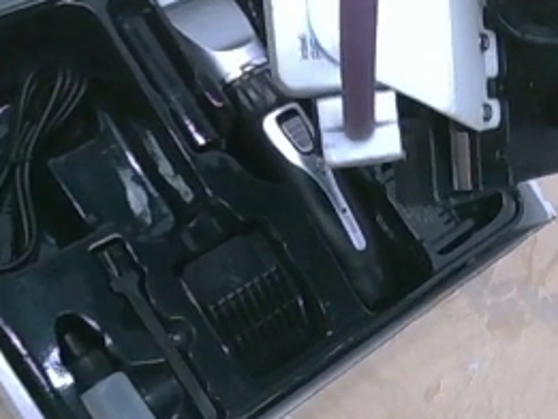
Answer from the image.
Q: Checking: how far is the spot at (199, 84) from my camera right now? Tell me briefly.
A: The spot at (199, 84) lies at roughly 383 millimeters from the camera.
Q: What's the depth to the spot at (152, 246)? Tell me briefly.
A: Relative to the camera, the spot at (152, 246) sits at a depth of 346 millimeters.
Q: How far away from the viewer does the spot at (413, 334) sit? Tell me briefly.
A: The spot at (413, 334) has a depth from the camera of 439 millimeters.
